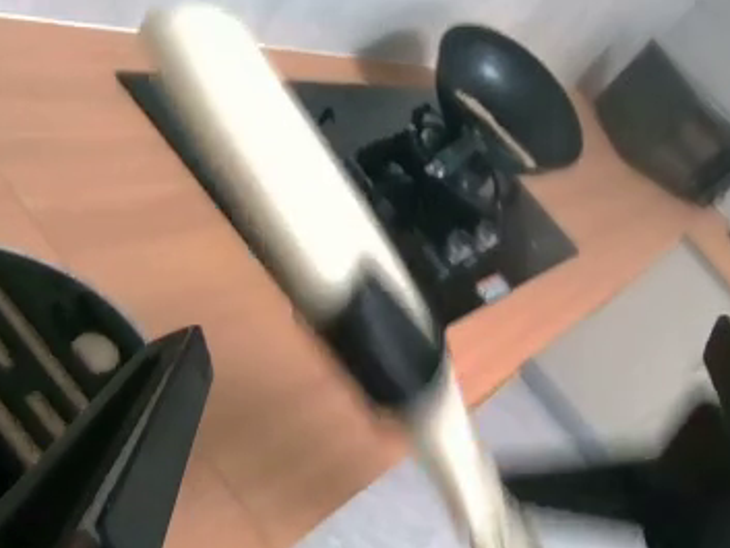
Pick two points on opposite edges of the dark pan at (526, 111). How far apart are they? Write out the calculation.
Real size ~ 26.7 cm
Edges: (438, 53), (582, 148)
Size in pixels = sqrt((582 - 438)**2 + (148 - 53)**2) = 173 px
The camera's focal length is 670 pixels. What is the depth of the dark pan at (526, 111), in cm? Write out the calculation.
Distance = focal length * real size / size in pixels = 670 * 26.7 / 173 = 103.4 cm
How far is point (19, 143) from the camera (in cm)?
58.9
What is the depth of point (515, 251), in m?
0.992
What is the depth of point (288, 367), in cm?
65.0
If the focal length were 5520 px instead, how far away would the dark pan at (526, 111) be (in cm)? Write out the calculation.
Distance = focal length * real size / size in pixels = 5520 * 26.7 / 173 = 851.9 cm
